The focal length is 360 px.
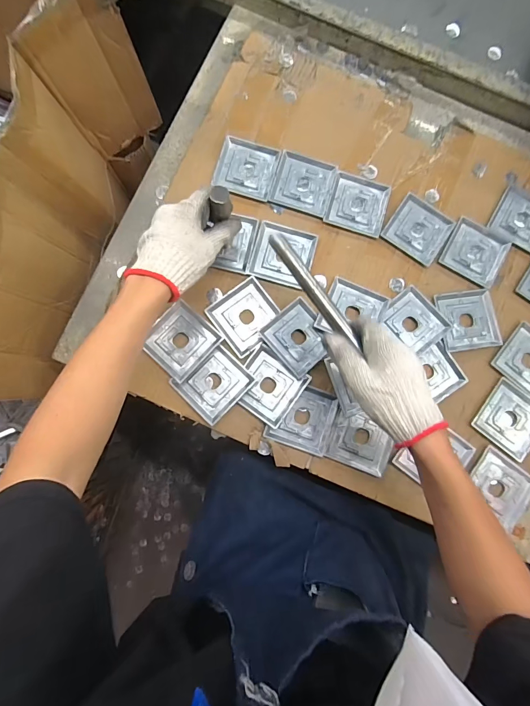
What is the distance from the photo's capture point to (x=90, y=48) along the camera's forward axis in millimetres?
479

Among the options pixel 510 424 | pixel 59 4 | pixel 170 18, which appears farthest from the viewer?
pixel 170 18

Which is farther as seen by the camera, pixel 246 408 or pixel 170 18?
pixel 170 18

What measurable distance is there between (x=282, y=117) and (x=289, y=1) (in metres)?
0.19

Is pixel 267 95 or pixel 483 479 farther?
pixel 267 95

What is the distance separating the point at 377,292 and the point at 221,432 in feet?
1.01

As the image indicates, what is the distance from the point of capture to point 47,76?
463 millimetres

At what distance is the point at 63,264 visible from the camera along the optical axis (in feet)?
1.77

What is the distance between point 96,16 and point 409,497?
0.75m

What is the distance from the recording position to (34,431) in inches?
12.43

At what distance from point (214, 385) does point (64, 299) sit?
27.7 cm

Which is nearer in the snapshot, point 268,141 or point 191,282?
point 191,282

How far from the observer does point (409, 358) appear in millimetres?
360

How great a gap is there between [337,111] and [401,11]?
0.22 meters

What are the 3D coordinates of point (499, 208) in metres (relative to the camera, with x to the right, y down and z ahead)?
(0.377, -0.233, 0.573)

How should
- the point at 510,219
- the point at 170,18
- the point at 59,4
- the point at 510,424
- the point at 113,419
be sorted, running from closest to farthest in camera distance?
the point at 113,419 < the point at 59,4 < the point at 510,424 < the point at 510,219 < the point at 170,18

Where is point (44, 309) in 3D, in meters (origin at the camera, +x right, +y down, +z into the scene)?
(-0.322, -0.064, 0.520)

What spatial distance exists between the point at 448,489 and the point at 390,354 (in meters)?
0.14

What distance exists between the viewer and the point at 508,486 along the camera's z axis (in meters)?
0.51

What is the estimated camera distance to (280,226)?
0.55 metres

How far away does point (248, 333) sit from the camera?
0.52m

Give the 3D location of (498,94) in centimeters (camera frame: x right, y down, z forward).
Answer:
(37.9, -42.0, 57.8)

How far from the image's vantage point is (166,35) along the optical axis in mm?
1228
